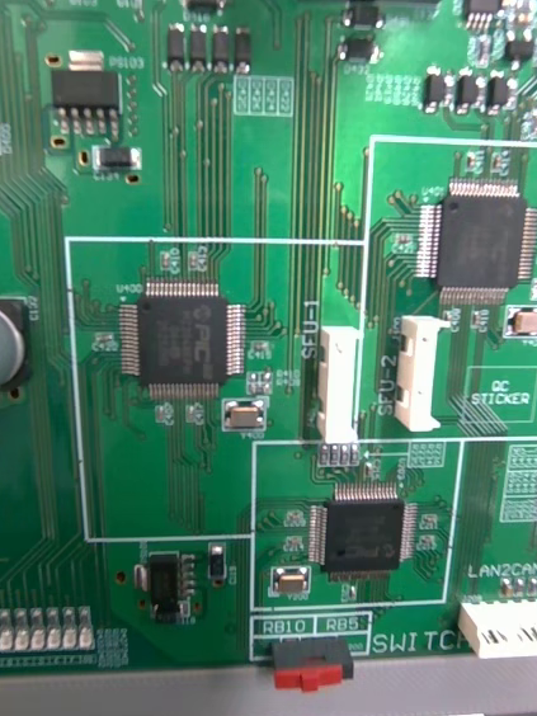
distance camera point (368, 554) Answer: around 63 millimeters
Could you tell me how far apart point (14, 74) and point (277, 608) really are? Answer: around 69 millimeters
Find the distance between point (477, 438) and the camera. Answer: around 62 millimeters
